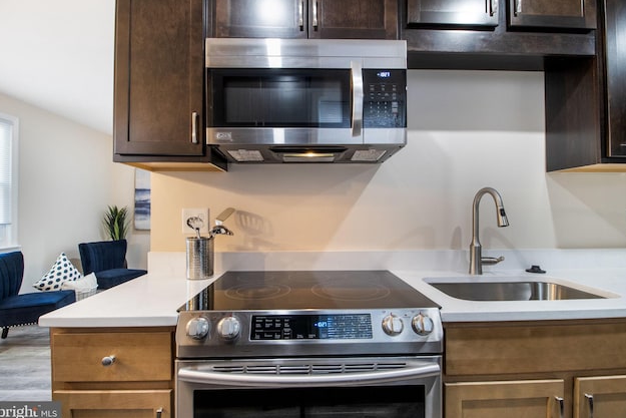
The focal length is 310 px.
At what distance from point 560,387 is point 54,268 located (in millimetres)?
4568

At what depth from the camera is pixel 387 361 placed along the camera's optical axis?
97cm

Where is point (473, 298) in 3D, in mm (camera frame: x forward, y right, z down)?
(1527, 782, 435)

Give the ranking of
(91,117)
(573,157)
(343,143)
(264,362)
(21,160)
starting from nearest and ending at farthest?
1. (264,362)
2. (343,143)
3. (573,157)
4. (21,160)
5. (91,117)

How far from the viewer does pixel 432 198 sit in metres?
1.69

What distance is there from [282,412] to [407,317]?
49 cm

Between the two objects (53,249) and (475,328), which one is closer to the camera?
(475,328)

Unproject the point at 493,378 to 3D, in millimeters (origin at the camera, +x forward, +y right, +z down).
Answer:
(1026, 592, 556)

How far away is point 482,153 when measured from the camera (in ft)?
5.56

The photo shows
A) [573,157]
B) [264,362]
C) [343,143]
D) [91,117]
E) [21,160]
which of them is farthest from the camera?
[91,117]

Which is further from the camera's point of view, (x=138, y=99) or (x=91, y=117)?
(x=91, y=117)

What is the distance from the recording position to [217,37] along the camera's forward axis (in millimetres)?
1273

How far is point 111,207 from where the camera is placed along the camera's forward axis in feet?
16.5

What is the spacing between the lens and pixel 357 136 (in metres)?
1.21

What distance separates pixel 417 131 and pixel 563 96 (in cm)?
71

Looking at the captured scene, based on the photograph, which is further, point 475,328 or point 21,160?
point 21,160

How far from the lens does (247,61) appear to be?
3.99ft

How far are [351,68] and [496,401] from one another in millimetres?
1268

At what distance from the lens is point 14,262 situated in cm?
299

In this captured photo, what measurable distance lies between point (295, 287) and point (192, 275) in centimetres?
50

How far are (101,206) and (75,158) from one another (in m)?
0.86

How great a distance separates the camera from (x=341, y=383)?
3.08 ft

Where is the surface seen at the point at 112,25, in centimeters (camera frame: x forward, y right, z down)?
(221, -141, -129)
